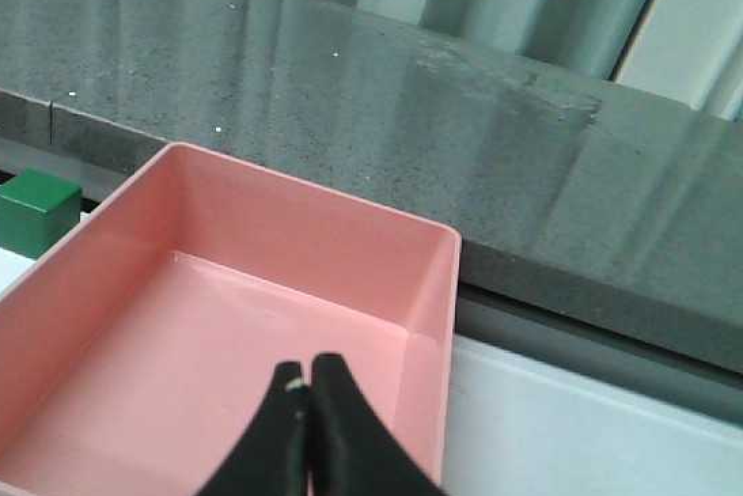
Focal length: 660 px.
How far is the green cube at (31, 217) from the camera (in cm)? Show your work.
Actual size ≈ 6.5 cm
Opposite edges: (20, 253), (45, 174)
Size in pixels = √((45 − 20)² + (253 − 174)²) = 83 px
Depth = focal length × actual size / size in pixels = 660 × 6.5 / 83 = 51.7 cm
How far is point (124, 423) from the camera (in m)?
0.410
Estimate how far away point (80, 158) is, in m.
0.564
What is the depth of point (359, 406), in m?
0.094
